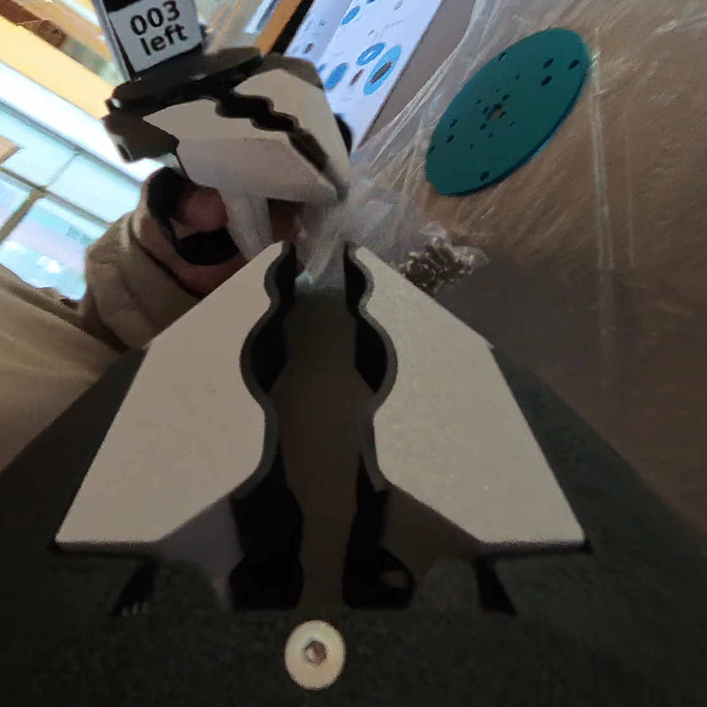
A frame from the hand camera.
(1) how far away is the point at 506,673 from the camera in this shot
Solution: 0.053 m, roughly.
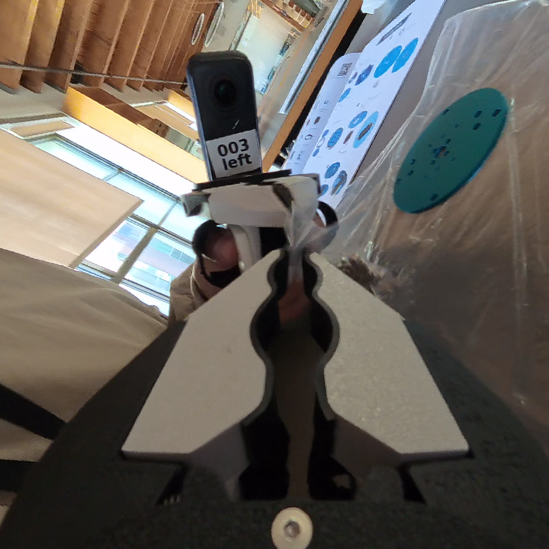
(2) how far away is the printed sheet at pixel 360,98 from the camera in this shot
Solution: 0.426 m, roughly.
